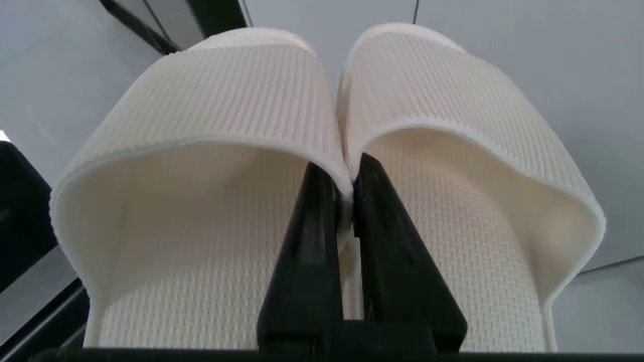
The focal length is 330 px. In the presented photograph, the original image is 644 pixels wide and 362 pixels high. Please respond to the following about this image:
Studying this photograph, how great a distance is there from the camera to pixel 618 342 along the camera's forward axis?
57.0cm

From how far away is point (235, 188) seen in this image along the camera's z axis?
0.153 meters

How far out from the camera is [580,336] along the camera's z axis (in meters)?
0.592

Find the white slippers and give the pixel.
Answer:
(201, 120)
